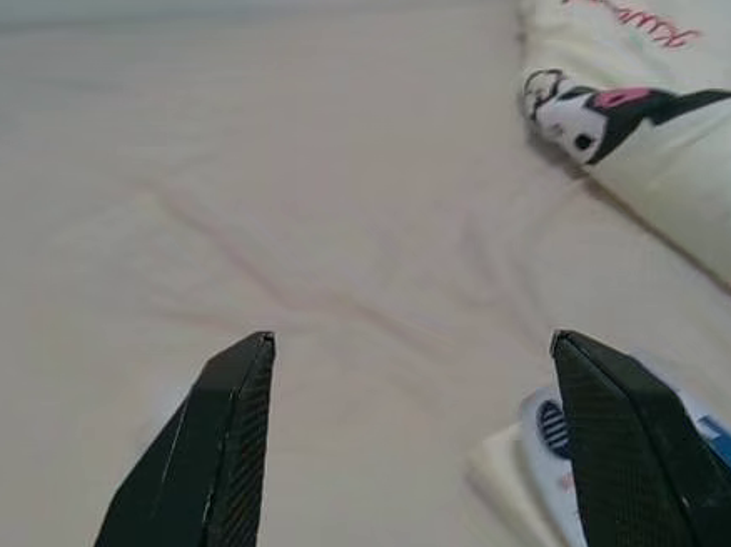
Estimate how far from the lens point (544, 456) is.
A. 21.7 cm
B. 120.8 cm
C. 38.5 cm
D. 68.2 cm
C
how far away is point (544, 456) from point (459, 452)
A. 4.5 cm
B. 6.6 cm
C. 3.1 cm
B
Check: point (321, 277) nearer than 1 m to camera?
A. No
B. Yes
B
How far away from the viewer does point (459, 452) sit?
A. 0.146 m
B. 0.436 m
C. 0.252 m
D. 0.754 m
B
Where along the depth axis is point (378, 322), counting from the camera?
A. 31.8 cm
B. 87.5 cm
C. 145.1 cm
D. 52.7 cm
D
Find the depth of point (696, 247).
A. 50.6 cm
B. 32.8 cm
A
